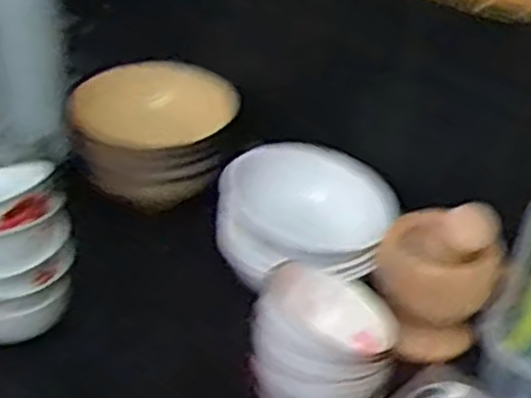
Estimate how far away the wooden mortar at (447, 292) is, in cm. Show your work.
Edges: (435, 207), (435, 363)
Real size ~ 14.1 cm
Size in the image = 363 - 207 = 156 px
Focal length ~ 800 px
Depth = focal length * real size / size in the image = 800 * 14.1 / 156 = 72.3 cm
